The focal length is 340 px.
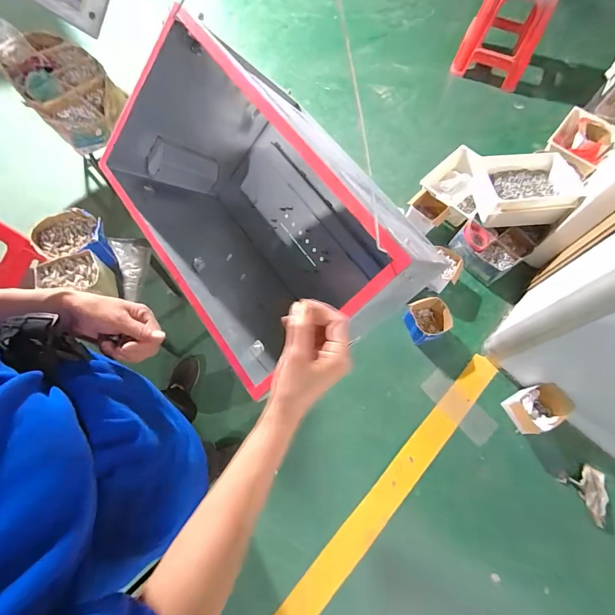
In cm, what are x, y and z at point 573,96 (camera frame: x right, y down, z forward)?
(158.9, -126.0, 204.8)

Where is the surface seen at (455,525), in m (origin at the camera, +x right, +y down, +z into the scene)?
(0.527, 0.779, 1.221)

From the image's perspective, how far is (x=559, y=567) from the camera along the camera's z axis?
109.6cm

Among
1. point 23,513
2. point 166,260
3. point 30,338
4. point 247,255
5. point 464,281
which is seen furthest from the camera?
point 464,281

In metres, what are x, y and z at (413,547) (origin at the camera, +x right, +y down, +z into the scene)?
(0.374, 0.848, 1.211)

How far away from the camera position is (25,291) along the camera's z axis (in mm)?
378

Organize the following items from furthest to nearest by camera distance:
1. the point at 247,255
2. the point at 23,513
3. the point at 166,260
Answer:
1. the point at 247,255
2. the point at 166,260
3. the point at 23,513

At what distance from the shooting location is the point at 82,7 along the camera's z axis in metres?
1.041

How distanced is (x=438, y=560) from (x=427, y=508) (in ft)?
0.537

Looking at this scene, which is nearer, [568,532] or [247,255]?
[247,255]

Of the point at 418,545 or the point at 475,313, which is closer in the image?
the point at 418,545

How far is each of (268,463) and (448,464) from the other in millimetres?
1301

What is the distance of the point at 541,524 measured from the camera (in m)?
1.173

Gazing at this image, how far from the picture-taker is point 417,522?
126.3 centimetres

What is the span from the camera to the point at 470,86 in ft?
6.387

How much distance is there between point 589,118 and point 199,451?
96.72 inches

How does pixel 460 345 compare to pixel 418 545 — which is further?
pixel 460 345

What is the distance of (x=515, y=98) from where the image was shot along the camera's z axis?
6.450 ft

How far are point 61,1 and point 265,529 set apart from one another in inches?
68.81

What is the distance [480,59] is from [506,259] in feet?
4.413

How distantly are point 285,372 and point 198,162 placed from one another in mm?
594

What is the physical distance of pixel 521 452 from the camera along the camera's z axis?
129.4 cm

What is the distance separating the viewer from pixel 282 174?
2.623ft
